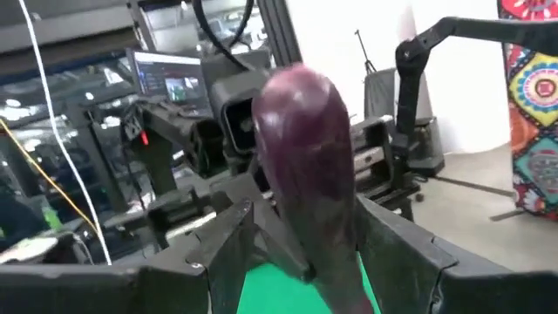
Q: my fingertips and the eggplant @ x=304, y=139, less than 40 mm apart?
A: Yep.
